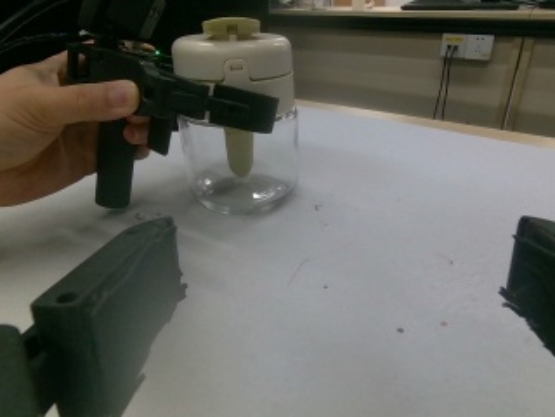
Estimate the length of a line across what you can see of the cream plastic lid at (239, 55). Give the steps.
Actual span ≈ 6.9 cm
Edges: (189, 36), (292, 76)
Apparent span = sqrt((292 - 189)^2 + (76 - 36)^2) = 110 px
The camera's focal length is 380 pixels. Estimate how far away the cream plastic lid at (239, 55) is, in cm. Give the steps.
Depth = focal length * actual span / apparent span = 380 * 6.9 / 110 = 23.8 cm
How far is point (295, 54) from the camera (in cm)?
167.4
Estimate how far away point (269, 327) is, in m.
0.183
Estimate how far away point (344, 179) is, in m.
0.323
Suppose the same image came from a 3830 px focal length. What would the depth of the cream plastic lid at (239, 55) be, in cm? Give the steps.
Depth = focal length * actual span / apparent span = 3830 * 6.9 / 110 = 240.2 cm
